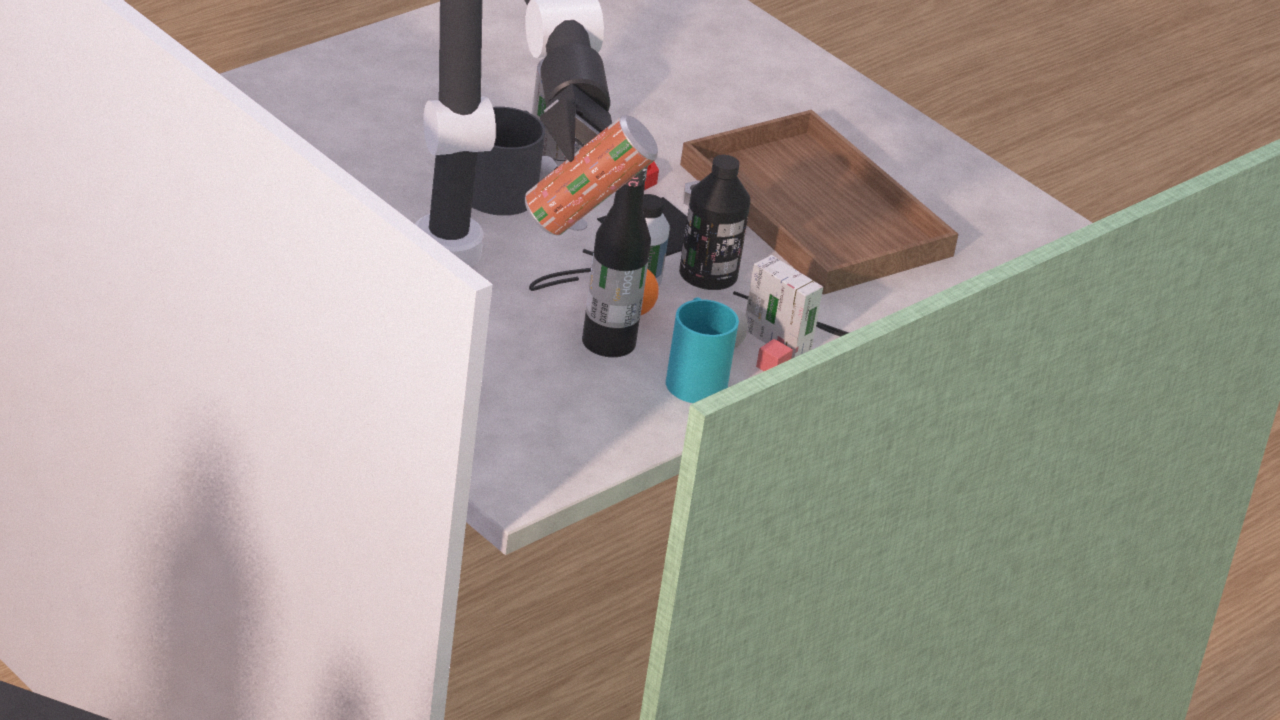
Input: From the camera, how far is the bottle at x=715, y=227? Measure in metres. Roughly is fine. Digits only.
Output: 3.5
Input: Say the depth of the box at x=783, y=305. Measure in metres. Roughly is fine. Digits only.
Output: 3.5
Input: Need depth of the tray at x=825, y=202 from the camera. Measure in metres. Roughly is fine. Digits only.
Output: 3.8
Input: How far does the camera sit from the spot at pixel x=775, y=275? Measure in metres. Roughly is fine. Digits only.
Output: 3.5
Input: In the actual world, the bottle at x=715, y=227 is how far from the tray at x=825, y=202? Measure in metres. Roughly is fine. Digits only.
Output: 0.3
